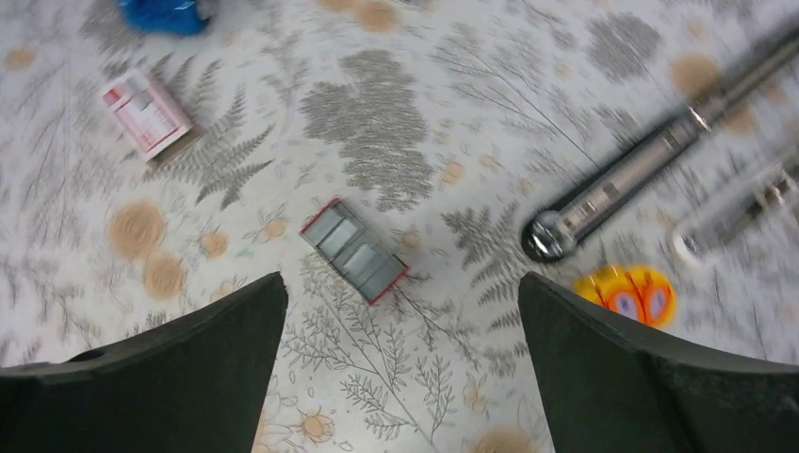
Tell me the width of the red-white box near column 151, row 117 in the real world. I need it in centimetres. 3.7cm.
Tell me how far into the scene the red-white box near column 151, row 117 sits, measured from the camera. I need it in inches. 11.2in.
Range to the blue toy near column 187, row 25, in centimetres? 29.8cm.
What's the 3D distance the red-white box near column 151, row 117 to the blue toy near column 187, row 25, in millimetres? 75mm.
